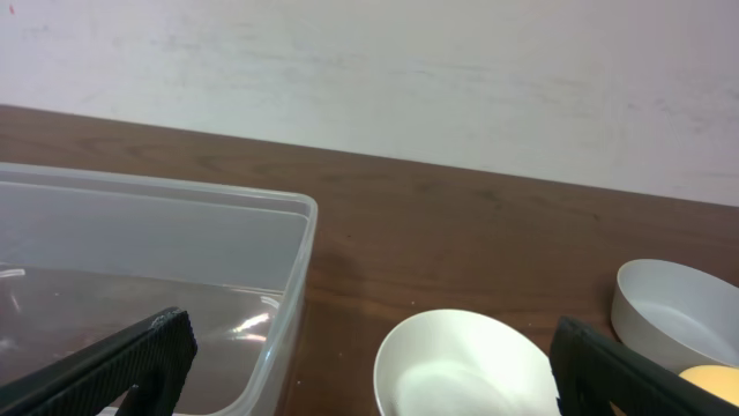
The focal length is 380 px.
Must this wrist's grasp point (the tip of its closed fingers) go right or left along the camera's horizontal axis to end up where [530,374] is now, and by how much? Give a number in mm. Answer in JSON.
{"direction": "right", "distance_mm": 112}

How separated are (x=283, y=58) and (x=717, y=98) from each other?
59.5 cm

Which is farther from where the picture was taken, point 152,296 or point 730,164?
point 730,164

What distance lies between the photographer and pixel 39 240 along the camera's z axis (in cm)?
32.6

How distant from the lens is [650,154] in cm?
54.1

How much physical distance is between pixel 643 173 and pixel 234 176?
0.600 m

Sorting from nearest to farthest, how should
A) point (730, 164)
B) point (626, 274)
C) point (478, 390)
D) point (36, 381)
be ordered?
1. point (36, 381)
2. point (478, 390)
3. point (626, 274)
4. point (730, 164)

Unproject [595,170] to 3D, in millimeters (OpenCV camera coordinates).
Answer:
(348, -55, 564)

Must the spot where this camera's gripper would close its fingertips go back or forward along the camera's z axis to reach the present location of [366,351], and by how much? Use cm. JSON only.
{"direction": "forward", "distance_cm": 19.9}

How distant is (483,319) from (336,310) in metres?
0.125

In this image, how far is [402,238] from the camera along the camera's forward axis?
428 mm

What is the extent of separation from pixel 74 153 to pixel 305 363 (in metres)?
0.505

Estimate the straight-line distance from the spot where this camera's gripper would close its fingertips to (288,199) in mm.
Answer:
194

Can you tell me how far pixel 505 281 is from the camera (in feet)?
1.235

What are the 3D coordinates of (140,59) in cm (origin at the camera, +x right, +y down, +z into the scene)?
(-35.4, -23.0, 58.2)

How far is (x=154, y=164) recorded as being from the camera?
0.532 metres

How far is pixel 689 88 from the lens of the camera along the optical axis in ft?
1.617

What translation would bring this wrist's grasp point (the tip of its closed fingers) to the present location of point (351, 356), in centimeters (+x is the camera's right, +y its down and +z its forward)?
(-1.1, 8.1, 19.3)

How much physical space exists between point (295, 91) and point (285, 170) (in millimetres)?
124

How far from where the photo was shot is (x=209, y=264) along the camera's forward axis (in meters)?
0.320

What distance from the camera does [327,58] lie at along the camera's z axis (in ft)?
1.756

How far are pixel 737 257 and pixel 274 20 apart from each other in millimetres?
661

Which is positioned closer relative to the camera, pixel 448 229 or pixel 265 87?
pixel 448 229

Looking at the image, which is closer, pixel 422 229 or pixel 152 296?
pixel 152 296

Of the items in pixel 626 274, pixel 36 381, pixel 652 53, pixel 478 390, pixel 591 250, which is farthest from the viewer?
pixel 652 53

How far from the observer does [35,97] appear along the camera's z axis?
652 mm

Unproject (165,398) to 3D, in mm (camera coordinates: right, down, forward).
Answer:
(-46, 44, 85)
